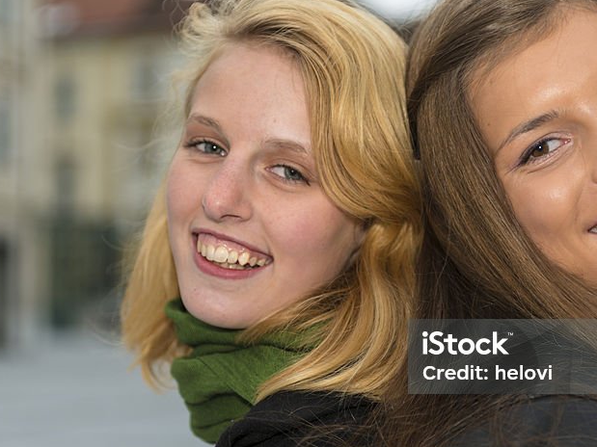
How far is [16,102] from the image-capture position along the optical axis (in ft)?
96.9

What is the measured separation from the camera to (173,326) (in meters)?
2.24

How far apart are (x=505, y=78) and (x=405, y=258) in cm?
33

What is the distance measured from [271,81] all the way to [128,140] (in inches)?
1762

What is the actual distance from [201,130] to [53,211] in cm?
4240

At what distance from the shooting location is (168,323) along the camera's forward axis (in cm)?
227

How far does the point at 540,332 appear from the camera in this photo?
1.35 m

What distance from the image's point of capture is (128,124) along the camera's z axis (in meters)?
47.0

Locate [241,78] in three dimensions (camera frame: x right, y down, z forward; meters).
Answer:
(-0.09, -0.22, 1.80)

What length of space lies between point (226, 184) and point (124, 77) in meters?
46.2

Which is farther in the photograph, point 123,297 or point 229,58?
point 123,297

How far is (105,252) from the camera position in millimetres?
39279

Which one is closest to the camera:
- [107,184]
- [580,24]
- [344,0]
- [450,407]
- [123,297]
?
[450,407]

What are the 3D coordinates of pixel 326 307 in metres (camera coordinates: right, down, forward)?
(0.04, 0.12, 1.72)

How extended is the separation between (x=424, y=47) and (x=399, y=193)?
22 centimetres

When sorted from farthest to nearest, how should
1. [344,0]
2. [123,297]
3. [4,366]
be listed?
[4,366]
[123,297]
[344,0]

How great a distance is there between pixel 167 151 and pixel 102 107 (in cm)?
4564

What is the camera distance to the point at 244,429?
1470 millimetres

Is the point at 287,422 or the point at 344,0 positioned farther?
the point at 344,0

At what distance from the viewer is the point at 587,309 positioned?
55.7 inches

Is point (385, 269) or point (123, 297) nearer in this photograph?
point (385, 269)

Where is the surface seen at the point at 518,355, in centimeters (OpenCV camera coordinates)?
(24, 14, 128)

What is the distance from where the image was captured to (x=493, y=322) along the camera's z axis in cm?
139
